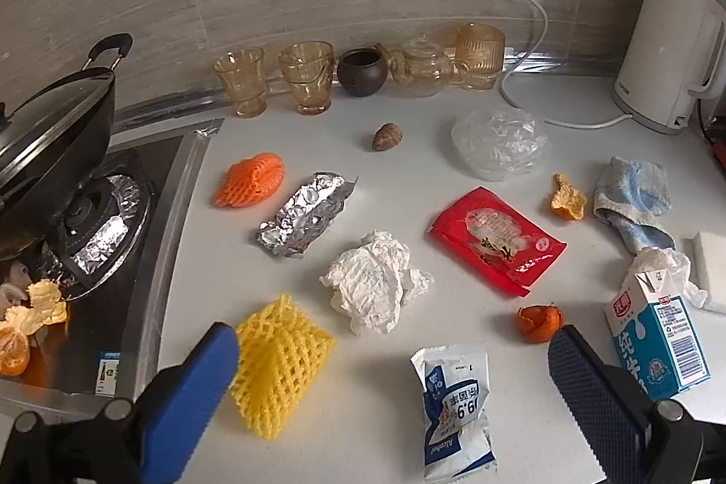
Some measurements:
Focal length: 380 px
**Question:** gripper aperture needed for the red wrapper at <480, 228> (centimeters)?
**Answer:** 11.3 cm.

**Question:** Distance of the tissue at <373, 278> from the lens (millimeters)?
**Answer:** 312 mm.

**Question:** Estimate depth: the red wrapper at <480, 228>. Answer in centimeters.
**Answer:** 36.7 cm.

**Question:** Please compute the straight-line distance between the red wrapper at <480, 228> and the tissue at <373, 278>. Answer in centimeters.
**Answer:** 12.2 cm.

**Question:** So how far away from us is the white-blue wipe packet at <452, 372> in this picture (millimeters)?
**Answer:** 254 mm.

